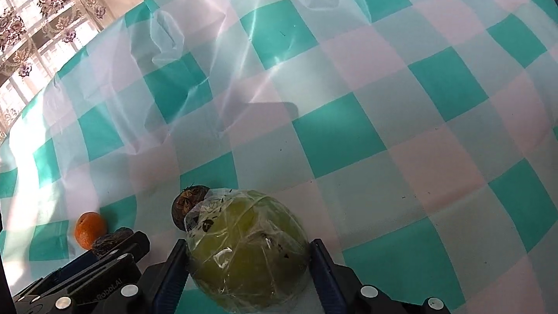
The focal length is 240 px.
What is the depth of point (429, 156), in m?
0.125
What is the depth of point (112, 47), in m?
0.181
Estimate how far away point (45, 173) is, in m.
0.240
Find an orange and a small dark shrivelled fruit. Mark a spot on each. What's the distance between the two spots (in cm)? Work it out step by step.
Orange: pixel (91, 226), depth: about 20.0 cm
Small dark shrivelled fruit: pixel (192, 194), depth: about 16.9 cm
Offset across the image: about 12.2 cm
Depth offset = 20.0 - 16.9 = 3.1 cm
Distance = sqrt(offset across the image^2 + depth offset^2) = sqrt(12.2^2 + 3.1^2) = 12.6 cm
